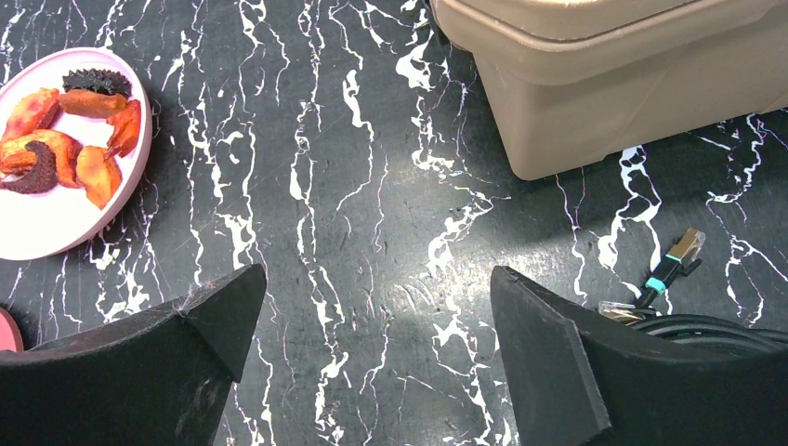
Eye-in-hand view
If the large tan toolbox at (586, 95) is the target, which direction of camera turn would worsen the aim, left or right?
left

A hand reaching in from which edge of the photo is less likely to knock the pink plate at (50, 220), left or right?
right

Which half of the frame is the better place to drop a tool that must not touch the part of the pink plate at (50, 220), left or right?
right

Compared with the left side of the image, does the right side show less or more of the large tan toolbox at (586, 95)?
more

